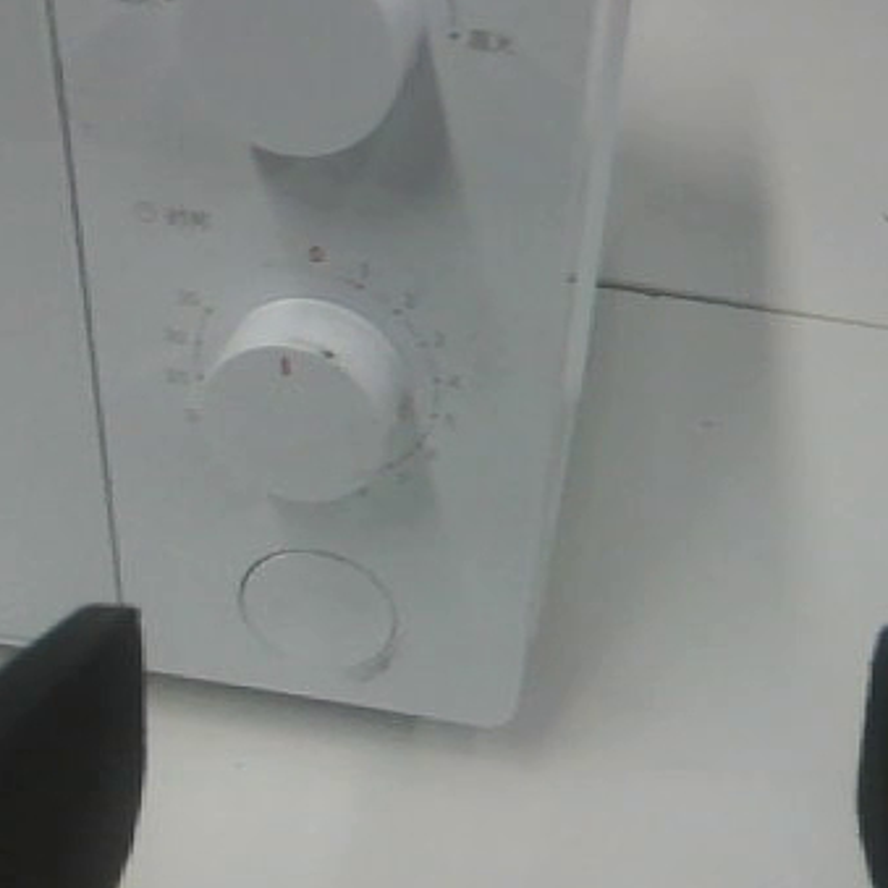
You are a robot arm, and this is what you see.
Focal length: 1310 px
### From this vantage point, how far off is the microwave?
24cm.

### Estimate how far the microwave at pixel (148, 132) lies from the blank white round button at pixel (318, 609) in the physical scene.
11cm.

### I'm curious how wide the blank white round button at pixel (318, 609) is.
4cm.

